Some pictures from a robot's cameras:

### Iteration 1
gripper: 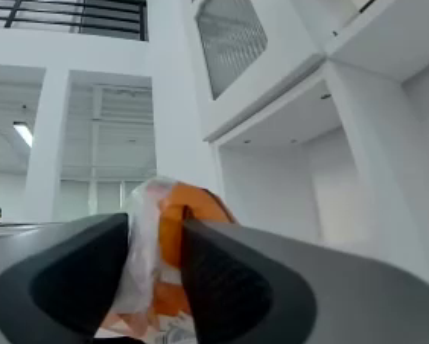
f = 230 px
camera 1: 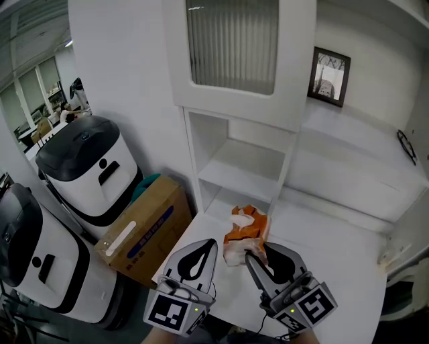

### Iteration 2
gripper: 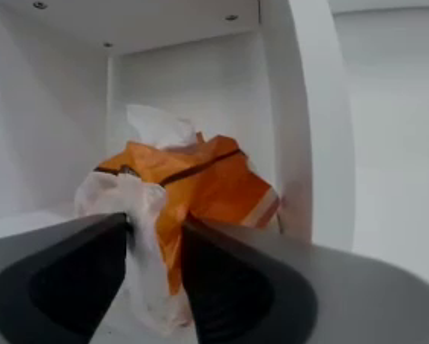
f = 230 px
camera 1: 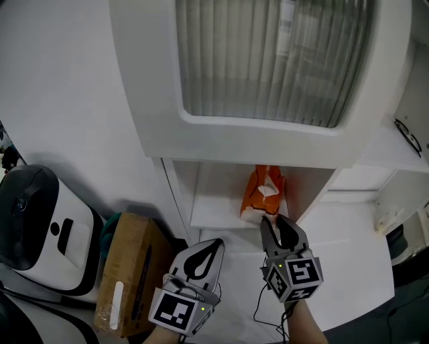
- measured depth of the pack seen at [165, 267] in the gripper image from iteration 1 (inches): 4.5
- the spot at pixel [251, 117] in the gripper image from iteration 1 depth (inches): 14.2
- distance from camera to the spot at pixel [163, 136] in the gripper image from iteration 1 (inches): 61.3
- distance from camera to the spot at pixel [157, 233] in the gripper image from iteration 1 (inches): 4.3
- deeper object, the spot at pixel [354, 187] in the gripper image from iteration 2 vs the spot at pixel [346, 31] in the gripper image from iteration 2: spot at pixel [346, 31] in the gripper image from iteration 2
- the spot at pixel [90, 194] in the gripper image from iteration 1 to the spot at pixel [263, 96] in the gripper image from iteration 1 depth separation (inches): 191.4
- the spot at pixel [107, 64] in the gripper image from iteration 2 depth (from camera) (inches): 12.3
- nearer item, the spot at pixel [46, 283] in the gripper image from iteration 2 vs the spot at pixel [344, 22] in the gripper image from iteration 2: spot at pixel [46, 283] in the gripper image from iteration 2
